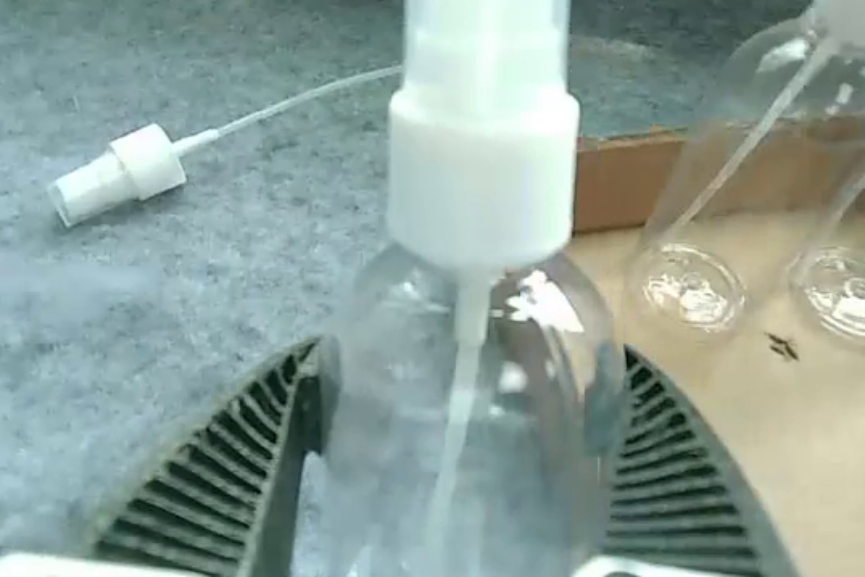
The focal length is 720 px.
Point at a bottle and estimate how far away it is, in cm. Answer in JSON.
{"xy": [807, 105], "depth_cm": 17.1}
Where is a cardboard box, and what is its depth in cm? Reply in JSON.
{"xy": [812, 424], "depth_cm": 20.8}
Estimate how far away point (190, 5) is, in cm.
34.7
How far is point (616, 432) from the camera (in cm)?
9.2
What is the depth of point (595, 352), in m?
0.09
